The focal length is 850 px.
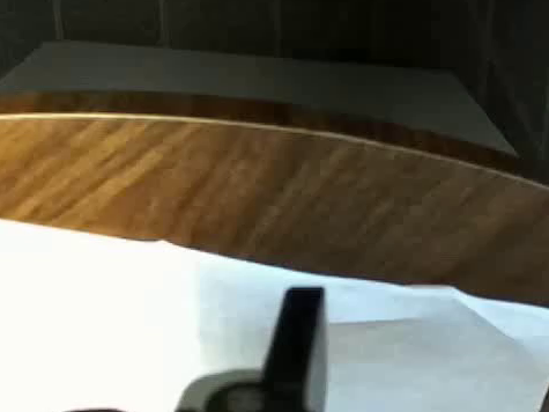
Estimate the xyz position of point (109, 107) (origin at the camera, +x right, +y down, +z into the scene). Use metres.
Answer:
(-0.041, -0.025, 0.225)

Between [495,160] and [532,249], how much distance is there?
0.03 m

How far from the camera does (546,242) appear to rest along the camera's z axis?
0.773 feet

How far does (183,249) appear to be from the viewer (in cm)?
23.6

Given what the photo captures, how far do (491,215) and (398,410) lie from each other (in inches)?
2.69

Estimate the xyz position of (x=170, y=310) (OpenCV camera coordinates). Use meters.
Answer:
(-0.028, 0.029, 0.243)

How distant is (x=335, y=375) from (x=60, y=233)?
0.09m

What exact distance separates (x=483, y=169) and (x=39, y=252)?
0.398 feet

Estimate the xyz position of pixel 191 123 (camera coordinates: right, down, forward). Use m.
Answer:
(-0.021, -0.021, 0.224)

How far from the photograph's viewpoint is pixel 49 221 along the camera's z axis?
0.23m

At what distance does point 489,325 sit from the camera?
245 mm

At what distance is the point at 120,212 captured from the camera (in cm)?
23.3

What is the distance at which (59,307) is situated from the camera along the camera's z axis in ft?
0.80

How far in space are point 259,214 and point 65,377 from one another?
0.244 ft

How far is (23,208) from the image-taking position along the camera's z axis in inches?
9.17

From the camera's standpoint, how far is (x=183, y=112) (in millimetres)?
225

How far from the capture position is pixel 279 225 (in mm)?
234

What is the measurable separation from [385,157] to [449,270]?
0.04 m
